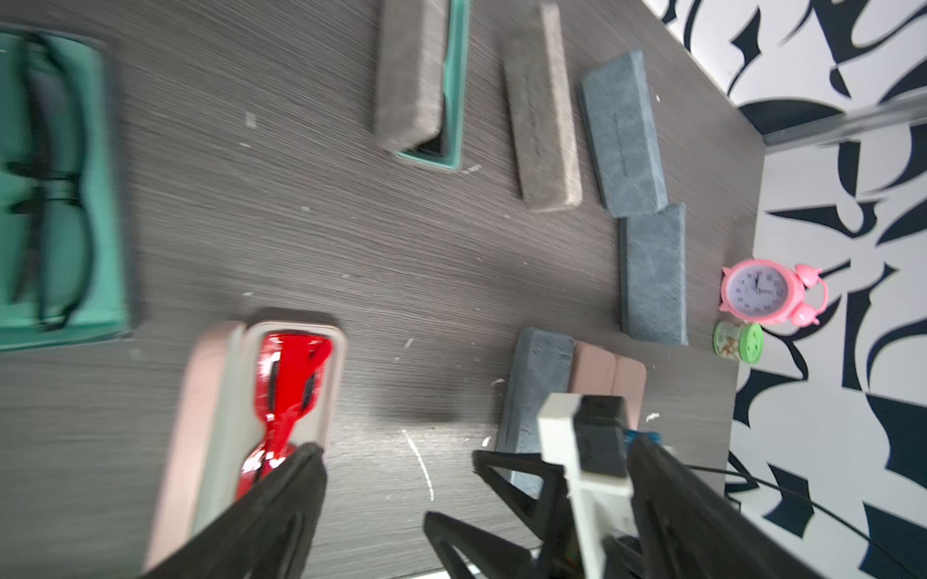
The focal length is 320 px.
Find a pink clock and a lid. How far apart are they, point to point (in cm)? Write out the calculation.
Pink clock: pixel (761, 288), depth ≈ 55.8 cm
Lid: pixel (751, 334), depth ≈ 55.3 cm
Offset in the image plane ≈ 7.7 cm
Depth offset = 55.8 - 55.3 = 0.5 cm
Straight-line distance = sqrt(offset in the image plane^2 + depth offset^2) = sqrt(7.7^2 + 0.5^2) = 7.7 cm
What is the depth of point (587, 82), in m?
0.384
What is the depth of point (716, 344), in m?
0.586
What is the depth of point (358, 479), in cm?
27.9
